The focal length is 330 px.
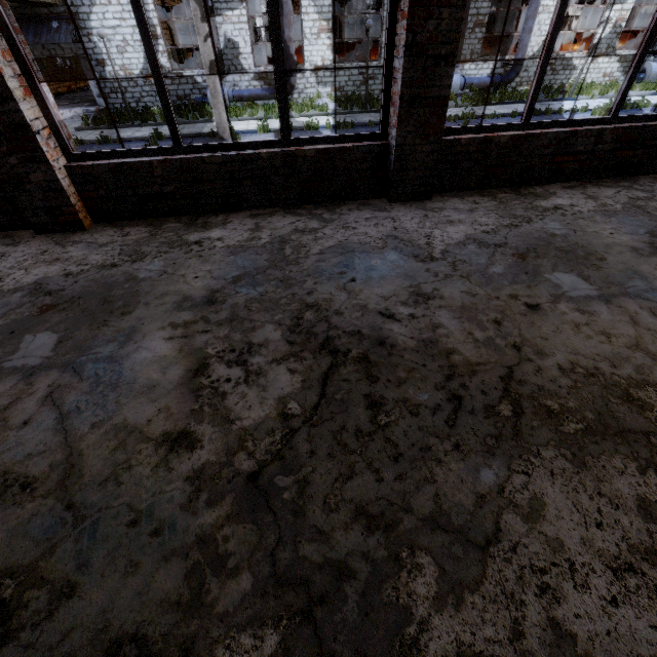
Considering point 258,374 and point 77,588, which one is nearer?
point 77,588

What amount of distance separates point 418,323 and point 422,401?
0.75 metres

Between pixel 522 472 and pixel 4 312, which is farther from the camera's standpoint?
pixel 4 312

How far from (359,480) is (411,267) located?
2.18 meters

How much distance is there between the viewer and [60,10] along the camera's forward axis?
1603 centimetres

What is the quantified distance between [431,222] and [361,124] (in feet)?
41.8

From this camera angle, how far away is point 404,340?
247cm

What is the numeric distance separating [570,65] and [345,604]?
30569 millimetres

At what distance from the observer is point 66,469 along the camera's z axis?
5.87ft

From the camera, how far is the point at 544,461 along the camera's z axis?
1748 millimetres

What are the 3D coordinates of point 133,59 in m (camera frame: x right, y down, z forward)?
(-10.40, -14.41, 17.56)

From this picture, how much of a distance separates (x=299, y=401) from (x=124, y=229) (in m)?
3.55

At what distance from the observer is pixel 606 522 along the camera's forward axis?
1525mm

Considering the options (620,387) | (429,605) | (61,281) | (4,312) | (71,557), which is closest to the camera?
(429,605)

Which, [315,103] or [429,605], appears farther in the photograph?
[315,103]

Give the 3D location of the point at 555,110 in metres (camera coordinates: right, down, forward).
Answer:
(10.46, -10.04, 15.12)

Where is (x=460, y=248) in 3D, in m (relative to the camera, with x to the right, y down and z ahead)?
(1.40, -0.85, 3.49)

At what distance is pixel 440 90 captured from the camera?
12.2 feet

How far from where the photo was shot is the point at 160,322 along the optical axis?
107 inches

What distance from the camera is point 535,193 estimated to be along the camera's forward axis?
4613 mm

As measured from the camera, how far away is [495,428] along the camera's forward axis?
6.23ft

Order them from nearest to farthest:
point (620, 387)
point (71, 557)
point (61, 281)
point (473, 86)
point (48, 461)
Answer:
1. point (71, 557)
2. point (48, 461)
3. point (620, 387)
4. point (61, 281)
5. point (473, 86)

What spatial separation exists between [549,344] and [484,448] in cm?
110
